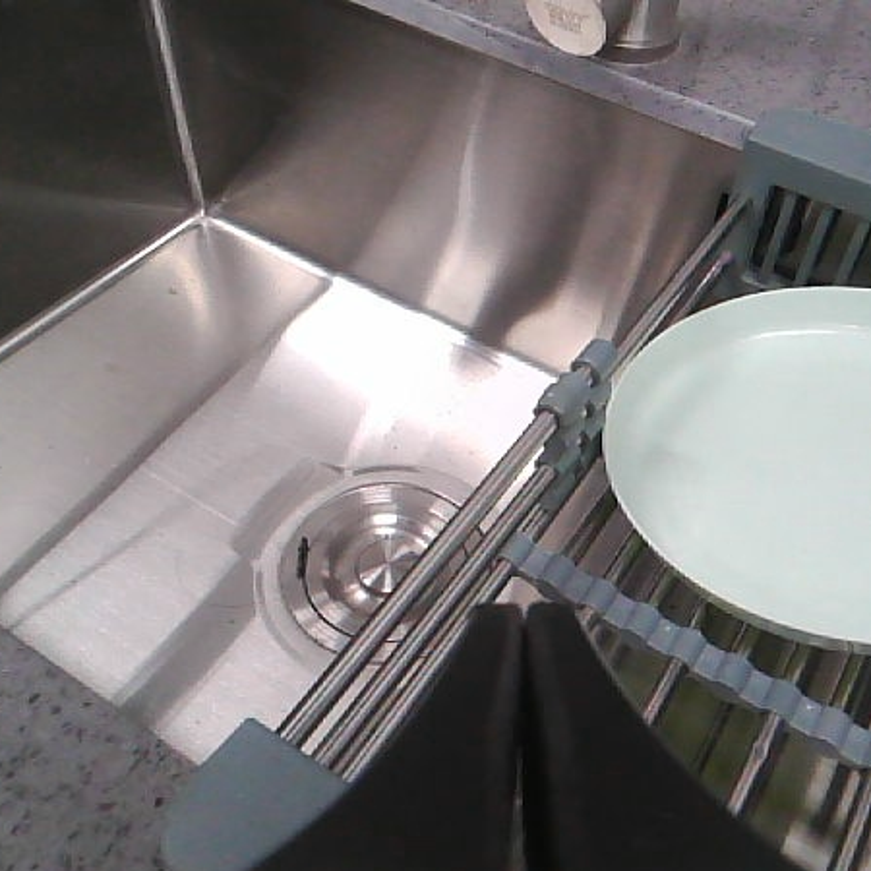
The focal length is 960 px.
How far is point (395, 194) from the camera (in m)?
0.563
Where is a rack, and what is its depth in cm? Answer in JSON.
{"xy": [835, 204], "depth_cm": 40.0}
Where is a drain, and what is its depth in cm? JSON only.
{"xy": [355, 542], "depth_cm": 49.7}
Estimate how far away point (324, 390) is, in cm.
57.2
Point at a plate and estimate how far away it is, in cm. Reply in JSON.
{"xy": [870, 469], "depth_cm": 34.7}
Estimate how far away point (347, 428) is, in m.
0.552
